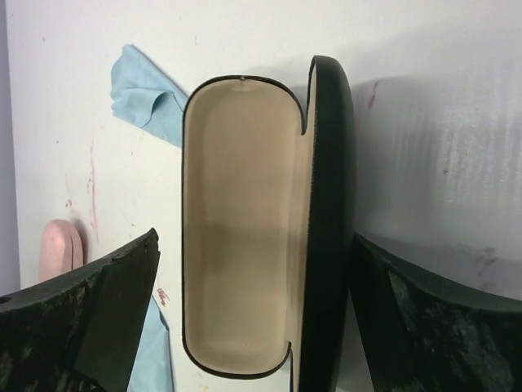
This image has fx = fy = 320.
The side offset from the fingertips to the blue cloth at (148, 98) works out to 8 centimetres left.
The left-right offset of the case at (269, 191) with respect to the end effector is 1 centimetre right.
The forward offset of the case at (269, 191) from the gripper's fingertips along the approach axis is 2 centimetres.
The remaining forward travel before the fingers are even with the blue cloth at (148, 98) is 14 centimetres.
